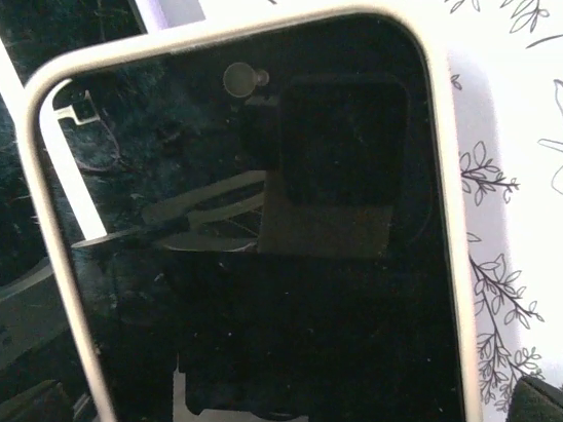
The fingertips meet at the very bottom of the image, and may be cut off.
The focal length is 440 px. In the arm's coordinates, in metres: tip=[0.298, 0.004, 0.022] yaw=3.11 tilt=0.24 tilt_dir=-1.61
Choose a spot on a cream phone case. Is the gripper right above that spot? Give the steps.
Cream phone case: pixel (129, 50)
Spot straight below the gripper: (293, 407)
Offset right in the picture ~ -0.026 m
Offset up in the picture ~ 0.070 m
Picture right, in the arm's axes = (cos(yaw), sin(yaw)) = (cos(3.11), sin(3.11)) = (-1.000, 0.032)
Picture up, in the arm's axes = (-sin(yaw), cos(yaw)) = (-0.032, -1.000)
Move = offset right * picture right + offset up * picture up = -0.026 * (-1.000, 0.032) + 0.070 * (-0.032, -1.000) = (0.024, -0.071) m
Target = tip + move = (0.298, 0.004) + (0.024, -0.071) = (0.322, -0.067) m
Distance to move = sqrt(0.024**2 + (-0.071)**2) = 0.075 m
Lined up (within 0.02 m)? 0.075 >= 0.02, so no
